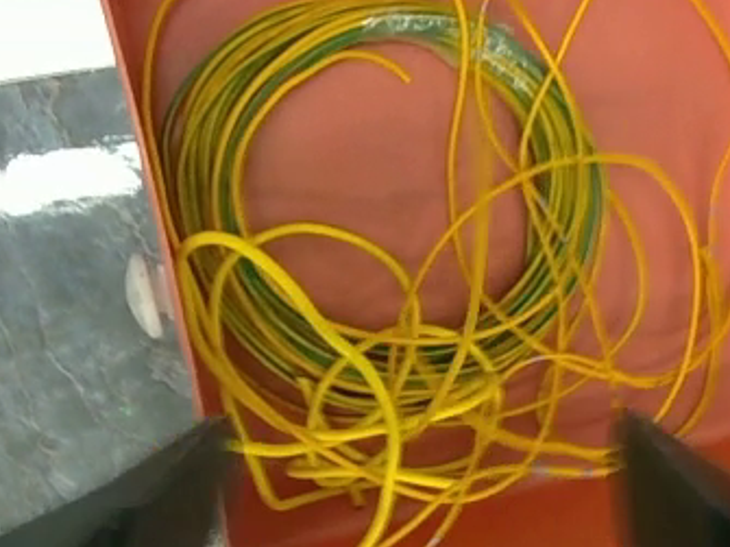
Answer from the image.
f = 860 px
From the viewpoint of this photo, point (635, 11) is 26.7 centimeters away.
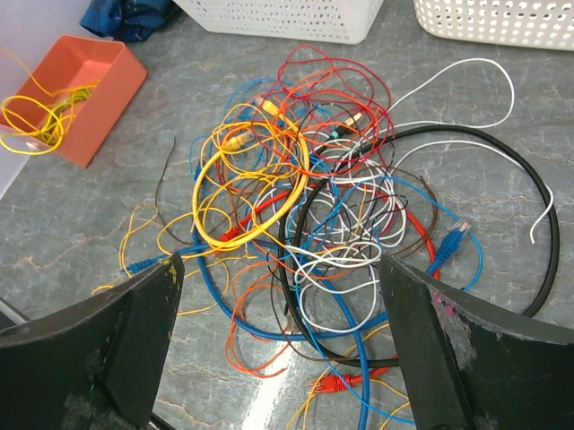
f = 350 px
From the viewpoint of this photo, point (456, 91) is 39.4 centimeters away.
